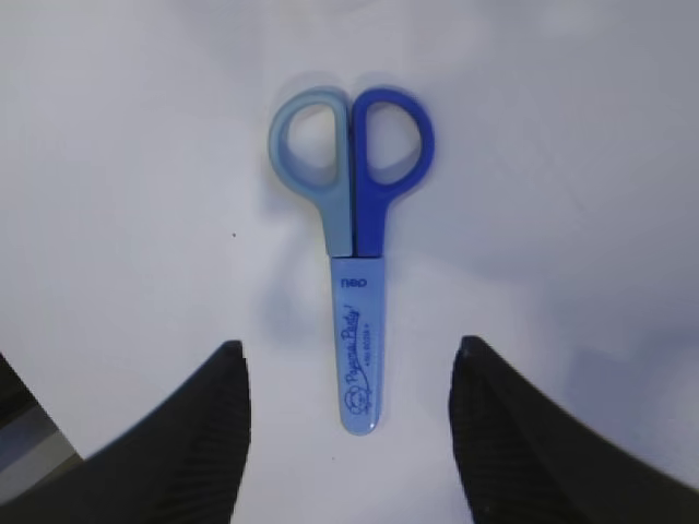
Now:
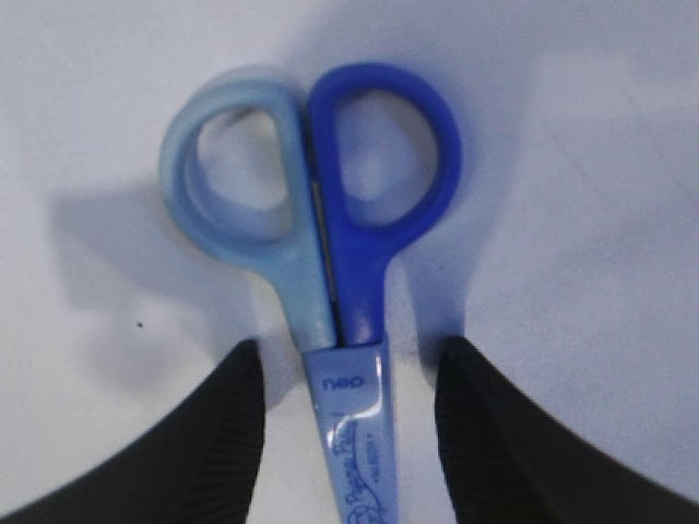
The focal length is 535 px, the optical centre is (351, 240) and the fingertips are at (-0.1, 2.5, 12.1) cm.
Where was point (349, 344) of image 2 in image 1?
[359, 255]
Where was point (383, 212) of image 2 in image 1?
[389, 176]
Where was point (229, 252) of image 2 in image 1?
[300, 187]
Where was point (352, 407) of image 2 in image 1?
[357, 302]
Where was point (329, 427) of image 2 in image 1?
[341, 315]
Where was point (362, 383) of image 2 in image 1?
[365, 284]
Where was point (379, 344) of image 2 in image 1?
[379, 258]
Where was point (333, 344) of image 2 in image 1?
[350, 254]
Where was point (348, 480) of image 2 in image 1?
[349, 362]
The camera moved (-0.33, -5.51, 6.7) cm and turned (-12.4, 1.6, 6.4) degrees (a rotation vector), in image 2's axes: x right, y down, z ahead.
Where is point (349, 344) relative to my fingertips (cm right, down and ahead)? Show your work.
Match in image 1: (359, 255)
Lens distortion: small
Without the rotation = (359, 255) rotated by (12.4, -1.6, -6.4) degrees = (339, 138)
Disparity in y = 138 - 344 = -206 px
Pixels from centre = 138 - 240 = -102 px
Depth = (focal length × move down - pixels from centre × move ahead) / disparity = (535 × (-5.51) - (-102) × 6.7) / (-206) = (-2947.85 - (-683.4)) / (-206) = -2264.45 / (-206) = 11.0 cm
Right of the camera = (x - centre x) × depth / focal length = (349 - 351) × 11.0 / 535 = 0.0 cm
Down from the camera = (y - centre y) × depth / focal length = (344 - 240) × 11.0 / 535 = 2.1 cm
Offset = (right, down, depth) - fingertips = (0.0, 2.1, 11.0) - (-0.1, 2.5, 12.1) = (0.1, -0.4, -1.1) cm
Between the fingers? yes
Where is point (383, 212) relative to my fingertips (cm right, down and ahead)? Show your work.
Match in image 1: (389, 176)
Lens distortion: small
Without the rotation = (389, 176) rotated by (12.4, -1.6, -6.4) degrees = (361, 51)
Disparity in y = 51 - 212 = -161 px
Pixels from centre = 51 - 240 = -189 px
Depth = (focal length × move down - pixels from centre × move ahead) / disparity = (535 × (-5.51) - (-189) × 6.7) / (-161) = (-2947.85 - (-1266.3)) / (-161) = -1681.55 / (-161) = 10.4 cm
Right of the camera = (x - centre x) × depth / focal length = (383 - 351) × 10.4 / 535 = 0.6 cm
Down from the camera = (y - centre y) × depth / focal length = (212 - 240) × 10.4 / 535 = -0.5 cm
Offset = (right, down, depth) - fingertips = (0.6, -0.5, 10.4) - (-0.1, 2.5, 12.1) = (0.7, -3.0, -1.7) cm
Between the fingers? no
